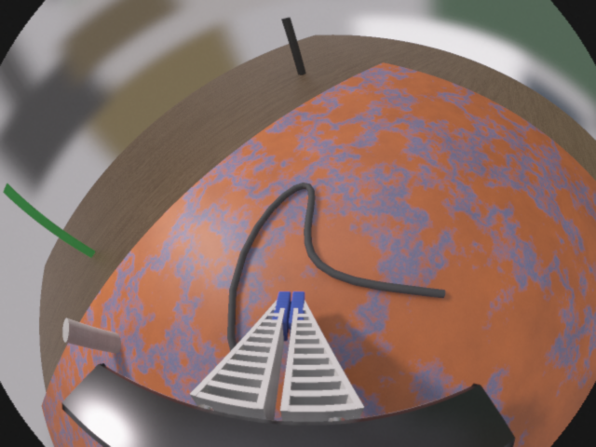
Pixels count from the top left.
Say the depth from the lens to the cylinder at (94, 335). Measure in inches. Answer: 4.6 inches
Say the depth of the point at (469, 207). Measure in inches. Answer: 5.3 inches
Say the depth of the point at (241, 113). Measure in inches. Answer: 76.5 inches
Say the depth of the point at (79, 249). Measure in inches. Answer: 52.6 inches
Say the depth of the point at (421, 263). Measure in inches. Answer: 5.0 inches
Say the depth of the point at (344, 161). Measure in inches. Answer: 7.6 inches
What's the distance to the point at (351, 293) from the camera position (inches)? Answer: 5.1 inches
